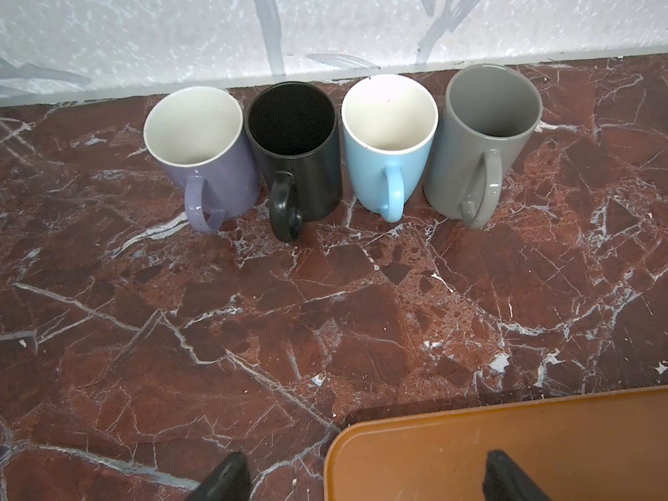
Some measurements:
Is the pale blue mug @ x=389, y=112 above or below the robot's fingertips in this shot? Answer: above
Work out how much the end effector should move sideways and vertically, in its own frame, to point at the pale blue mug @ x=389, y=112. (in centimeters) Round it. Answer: 3 cm right; 9 cm up
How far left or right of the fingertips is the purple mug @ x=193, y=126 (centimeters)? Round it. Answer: 17 cm left
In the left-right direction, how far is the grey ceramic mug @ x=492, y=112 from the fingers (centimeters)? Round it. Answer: 12 cm right
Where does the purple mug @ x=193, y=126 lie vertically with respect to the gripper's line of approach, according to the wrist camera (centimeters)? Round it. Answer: 8 cm up
